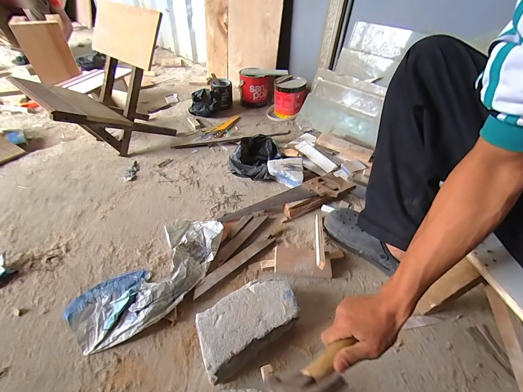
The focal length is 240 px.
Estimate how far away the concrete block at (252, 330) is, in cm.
50.9
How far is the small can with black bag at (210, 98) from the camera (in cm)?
123.0
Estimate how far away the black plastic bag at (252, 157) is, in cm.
89.8
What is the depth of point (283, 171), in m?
0.830
